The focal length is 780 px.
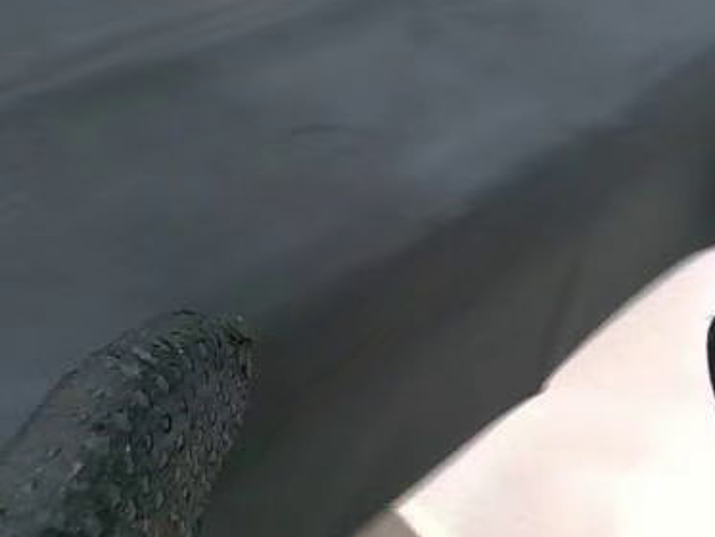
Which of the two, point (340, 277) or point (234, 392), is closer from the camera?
point (234, 392)

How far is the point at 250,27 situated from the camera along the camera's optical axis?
0.800 feet

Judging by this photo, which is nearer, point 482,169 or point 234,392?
point 234,392

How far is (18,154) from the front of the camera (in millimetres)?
196

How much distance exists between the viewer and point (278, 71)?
23.4 centimetres

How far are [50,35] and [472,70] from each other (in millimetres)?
127

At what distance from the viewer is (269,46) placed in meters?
0.240

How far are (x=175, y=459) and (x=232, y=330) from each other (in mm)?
25

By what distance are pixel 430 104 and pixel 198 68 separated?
0.069 m

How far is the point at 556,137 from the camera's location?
0.783ft

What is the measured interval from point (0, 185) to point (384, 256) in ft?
0.305

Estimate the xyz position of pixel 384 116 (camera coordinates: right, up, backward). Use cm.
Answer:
(0.8, 4.5, -23.1)

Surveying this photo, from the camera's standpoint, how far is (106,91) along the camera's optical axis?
0.705ft

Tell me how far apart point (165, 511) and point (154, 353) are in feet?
0.052

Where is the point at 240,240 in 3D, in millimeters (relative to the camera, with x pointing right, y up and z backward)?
(-28, 6, -191)

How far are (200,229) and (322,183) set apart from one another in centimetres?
3.6

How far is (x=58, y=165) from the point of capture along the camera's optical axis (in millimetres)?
196

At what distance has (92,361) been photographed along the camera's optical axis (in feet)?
0.262

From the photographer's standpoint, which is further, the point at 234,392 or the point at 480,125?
the point at 480,125

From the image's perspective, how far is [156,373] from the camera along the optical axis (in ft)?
0.256

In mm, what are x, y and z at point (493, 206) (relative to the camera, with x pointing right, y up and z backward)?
(40, 18, -223)
